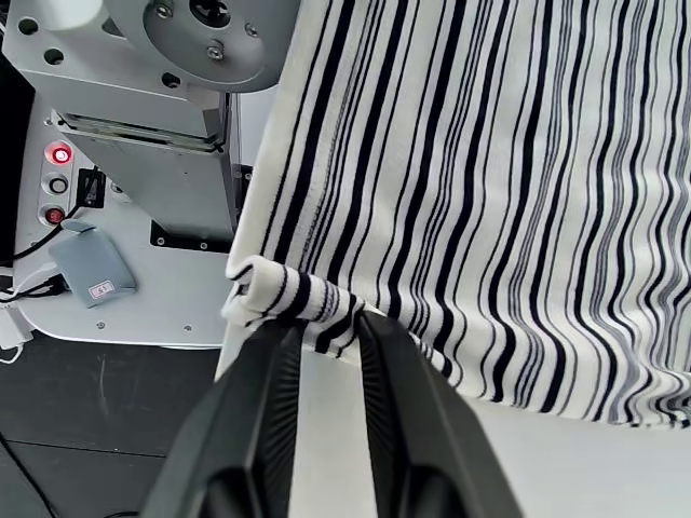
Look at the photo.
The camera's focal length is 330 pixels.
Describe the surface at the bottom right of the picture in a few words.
a plain white surface
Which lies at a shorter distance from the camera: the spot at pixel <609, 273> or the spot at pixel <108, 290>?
spot at pixel <609, 273>
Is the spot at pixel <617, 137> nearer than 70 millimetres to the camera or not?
no
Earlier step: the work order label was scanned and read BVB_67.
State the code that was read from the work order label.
BVB_67
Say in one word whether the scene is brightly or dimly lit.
Brightly
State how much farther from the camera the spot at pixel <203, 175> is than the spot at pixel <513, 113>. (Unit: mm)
118
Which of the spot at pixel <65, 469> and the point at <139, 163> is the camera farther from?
spot at pixel <65, 469>
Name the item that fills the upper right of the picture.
a striped cloth
